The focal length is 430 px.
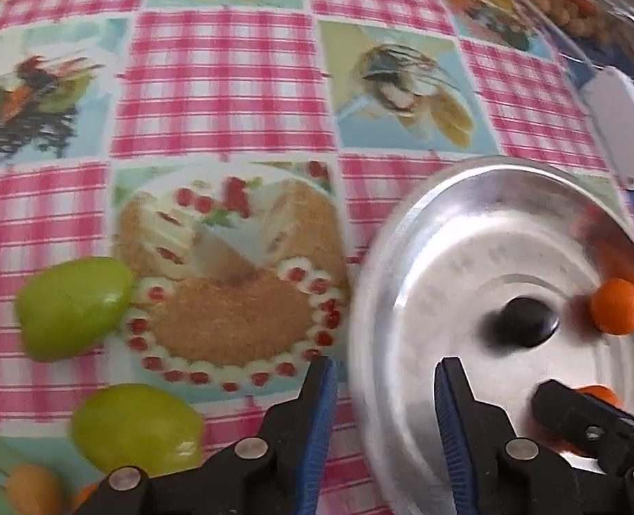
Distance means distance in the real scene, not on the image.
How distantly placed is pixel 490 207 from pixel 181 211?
168 mm

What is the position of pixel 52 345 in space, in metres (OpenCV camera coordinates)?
(-0.103, 0.033, 0.138)

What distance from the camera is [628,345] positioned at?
225 mm

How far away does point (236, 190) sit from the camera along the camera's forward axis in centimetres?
20.8

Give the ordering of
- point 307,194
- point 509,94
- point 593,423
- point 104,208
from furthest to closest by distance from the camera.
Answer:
1. point 509,94
2. point 307,194
3. point 104,208
4. point 593,423

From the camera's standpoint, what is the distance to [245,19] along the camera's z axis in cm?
25.5

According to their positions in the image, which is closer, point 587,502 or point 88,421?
point 587,502

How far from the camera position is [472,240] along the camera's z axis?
227 mm

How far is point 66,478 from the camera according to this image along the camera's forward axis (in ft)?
0.46

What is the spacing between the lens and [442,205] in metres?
0.21

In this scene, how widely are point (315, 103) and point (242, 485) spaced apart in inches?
8.64

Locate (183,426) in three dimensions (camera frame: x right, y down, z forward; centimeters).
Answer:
(-5.0, 6.0, 13.9)

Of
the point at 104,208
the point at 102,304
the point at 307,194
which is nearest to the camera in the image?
the point at 102,304

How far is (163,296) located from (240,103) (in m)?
0.12

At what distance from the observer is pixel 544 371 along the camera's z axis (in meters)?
0.21

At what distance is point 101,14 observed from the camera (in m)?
0.23

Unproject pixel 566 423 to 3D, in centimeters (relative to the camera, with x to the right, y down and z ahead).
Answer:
(9.4, 6.5, 13.4)

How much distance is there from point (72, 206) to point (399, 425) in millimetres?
187

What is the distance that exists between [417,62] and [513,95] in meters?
0.09

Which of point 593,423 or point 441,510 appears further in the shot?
point 441,510

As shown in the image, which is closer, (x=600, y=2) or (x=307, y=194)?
(x=307, y=194)

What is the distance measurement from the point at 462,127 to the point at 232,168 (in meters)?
0.16

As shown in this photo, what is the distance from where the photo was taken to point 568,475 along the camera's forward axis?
0.06 metres
